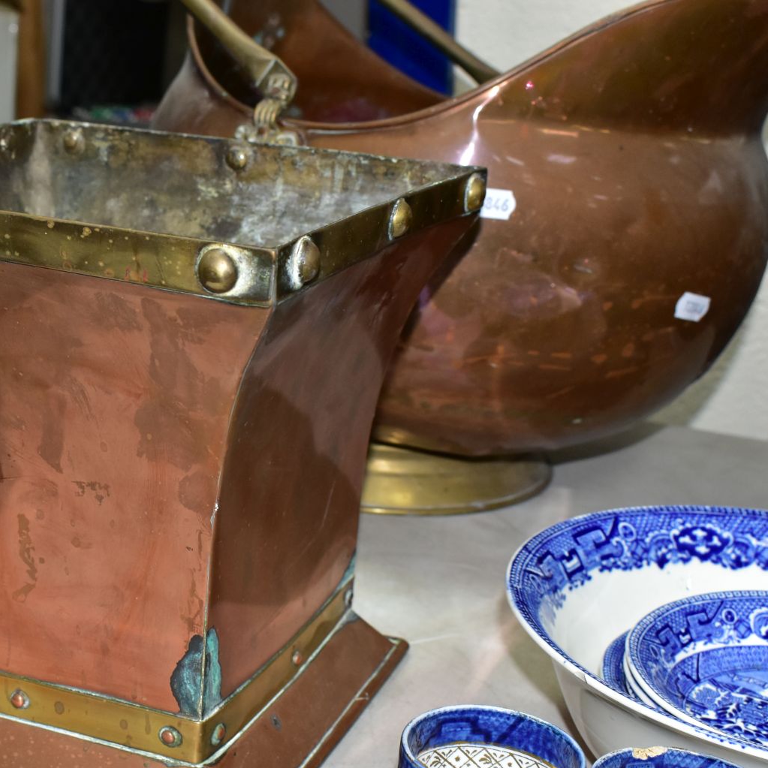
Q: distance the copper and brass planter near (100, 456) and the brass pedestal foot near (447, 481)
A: Roughly 0.386 m.
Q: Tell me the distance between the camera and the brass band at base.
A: I'd estimate 0.789 m.
